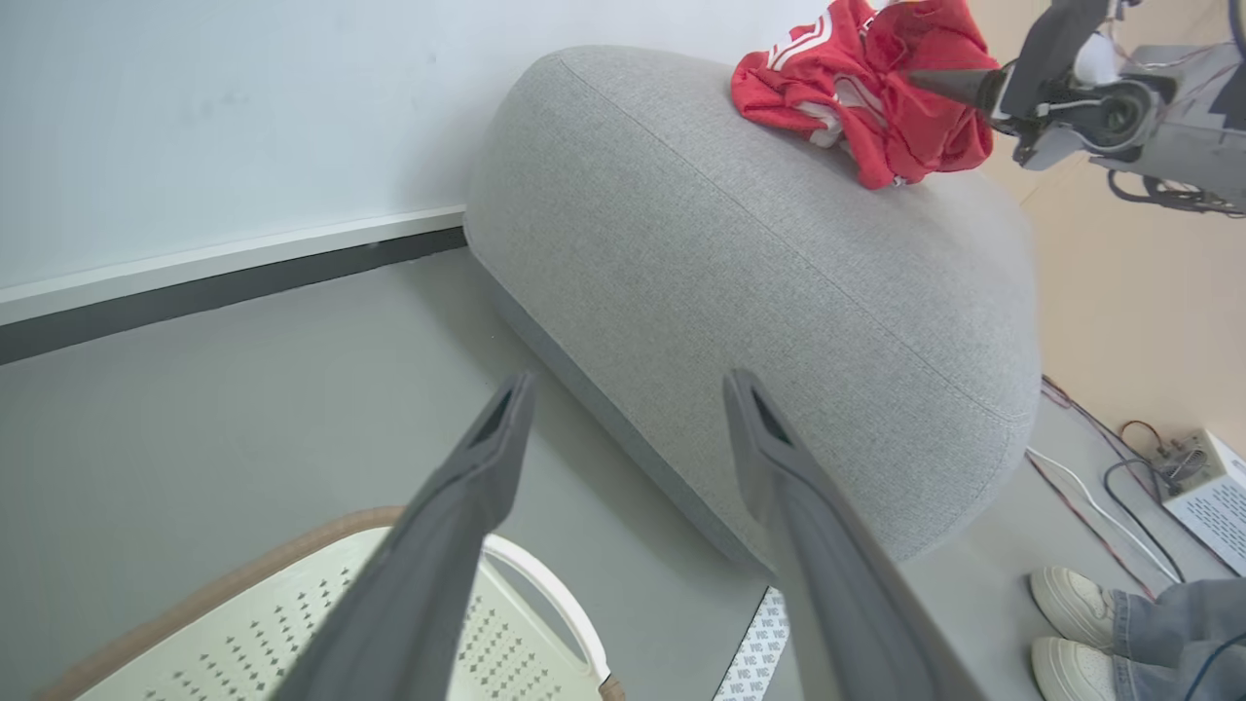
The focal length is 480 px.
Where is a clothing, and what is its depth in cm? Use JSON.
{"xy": [856, 98], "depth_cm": 40.4}
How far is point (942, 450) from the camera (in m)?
0.32
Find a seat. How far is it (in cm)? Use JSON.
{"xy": [780, 273], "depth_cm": 34.4}
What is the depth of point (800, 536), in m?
0.08
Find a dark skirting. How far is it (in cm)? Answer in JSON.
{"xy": [225, 291], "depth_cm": 45.5}
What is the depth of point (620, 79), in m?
0.41
